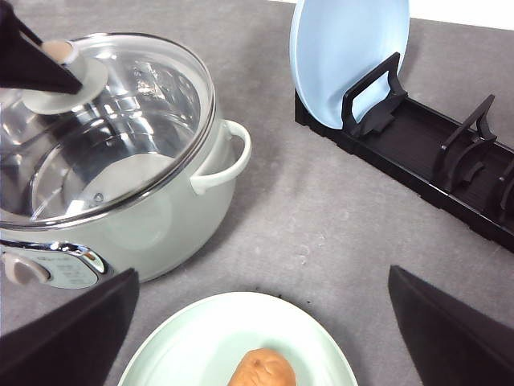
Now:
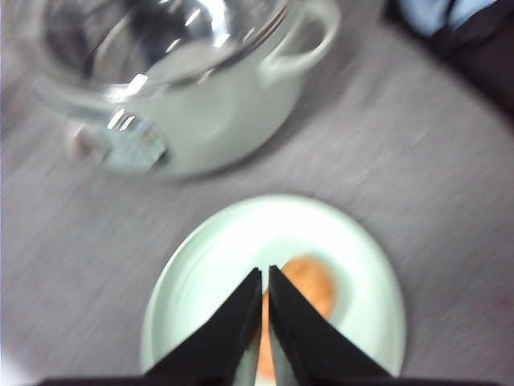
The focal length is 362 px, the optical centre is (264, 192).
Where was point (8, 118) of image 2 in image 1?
out of view
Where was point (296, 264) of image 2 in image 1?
[251, 361]
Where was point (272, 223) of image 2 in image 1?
[224, 321]
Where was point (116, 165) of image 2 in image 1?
[56, 289]
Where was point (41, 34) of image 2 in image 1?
out of view
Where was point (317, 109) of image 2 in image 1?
[253, 203]
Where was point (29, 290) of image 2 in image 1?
out of view
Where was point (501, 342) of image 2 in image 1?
out of view
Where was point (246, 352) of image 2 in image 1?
on the gripper
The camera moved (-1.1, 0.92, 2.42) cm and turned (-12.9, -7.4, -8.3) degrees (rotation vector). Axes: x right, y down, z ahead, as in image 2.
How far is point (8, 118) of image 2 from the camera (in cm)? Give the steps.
Match in image 1: out of view, so can't triangulate
Depth by eye ~ 43.5 cm
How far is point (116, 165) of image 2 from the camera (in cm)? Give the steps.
Match in image 1: (56, 289)
Lens distortion: small
Corrected for the turn = (56, 289) rotated by (12.9, 7.4, 8.3) degrees = (113, 177)
Parallax in y = 177 - 165 = 12 px
Pixels from centre = 177 - 192 = -15 px
Depth = (focal length * move down - pixels from centre * move ahead) / parallax = (362 * 0.92 - (-15) * 2.42) / 12 = (333.04 - (-36.3)) / 12 = 369.34 / 12 = 30.8 cm
